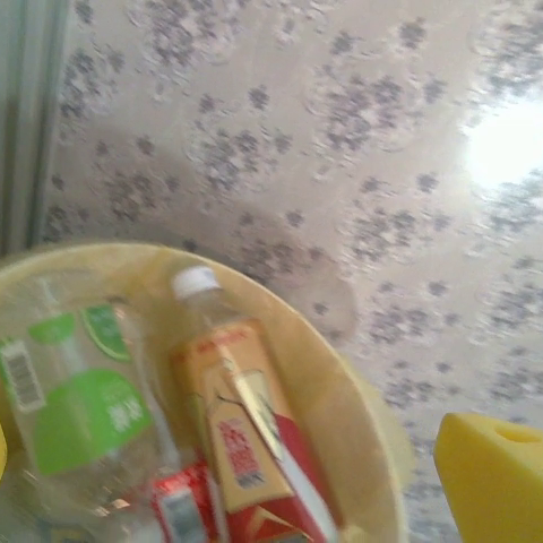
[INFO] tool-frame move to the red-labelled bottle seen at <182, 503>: 2 cm to the left / 16 cm down / 11 cm forward
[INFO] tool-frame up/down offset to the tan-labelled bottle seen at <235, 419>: 11 cm down
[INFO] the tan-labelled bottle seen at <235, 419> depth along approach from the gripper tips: 12 cm
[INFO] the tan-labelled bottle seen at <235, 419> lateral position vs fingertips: 1 cm to the right
